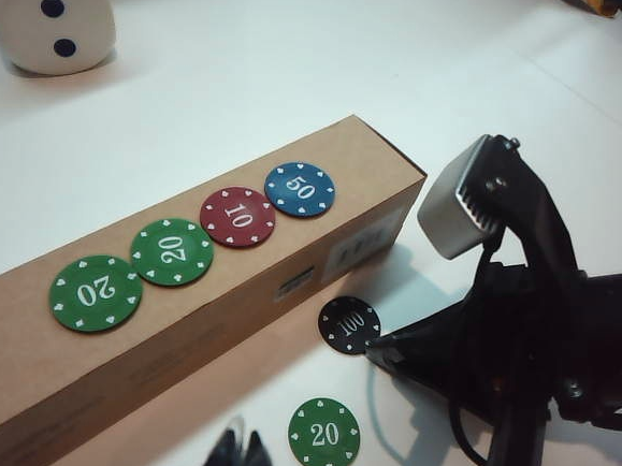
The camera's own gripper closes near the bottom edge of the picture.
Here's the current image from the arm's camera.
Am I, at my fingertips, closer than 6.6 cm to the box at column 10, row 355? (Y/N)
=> N
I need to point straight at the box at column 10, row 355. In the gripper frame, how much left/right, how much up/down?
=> 10.4 cm left and 5.3 cm down
